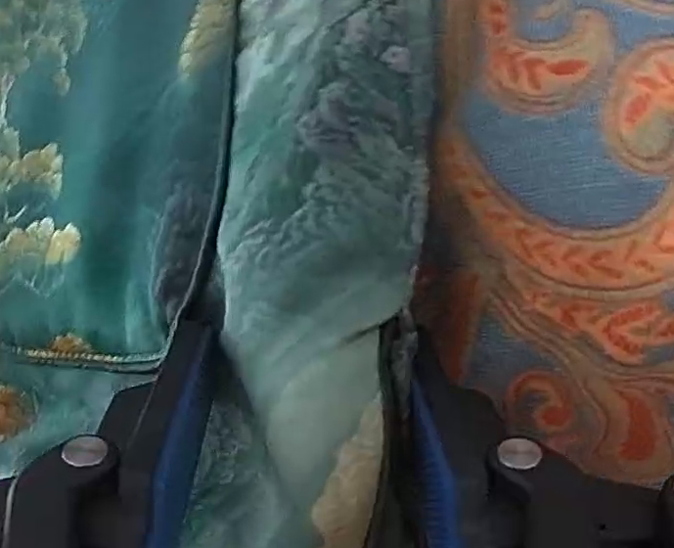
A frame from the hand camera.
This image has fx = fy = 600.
Query: Tell me the distance from the viewpoint to point (570, 257). A rough figure will do. Reply in plain English.
Result: From the viewpoint of this photo, point (570, 257) is 4 in away.
Query: Estimate how far from the lens point (393, 93) is. A rough figure will do. Reply in plain English.
Result: Point (393, 93) lies at roughly 4 in from the camera.
Query: Between point (672, 397) and point (162, 221), which is nearer the lens? Reply in plain English.
Result: Of point (162, 221) and point (672, 397), nearest the camera position is point (672, 397).
Query: Next, the distance between point (368, 122) and point (162, 221). A rough figure will do. Reply in plain English.
Result: Point (368, 122) and point (162, 221) sit about 2 in from each other.
Query: How far does point (642, 192) lie from the point of view of this shot? A rough figure will do. Reply in plain English.
Result: Relative to the camera, point (642, 192) sits at a depth of 4 in.
Query: depth from camera for point (368, 122)
A rough figure will do. Reply in plain English.
Result: Point (368, 122) lies at roughly 4 in from the camera.
Query: Depth of point (188, 434) from the viewer? A rough figure will do. Reply in plain English.
Result: The estimated depth of point (188, 434) from the camera is 3 in.
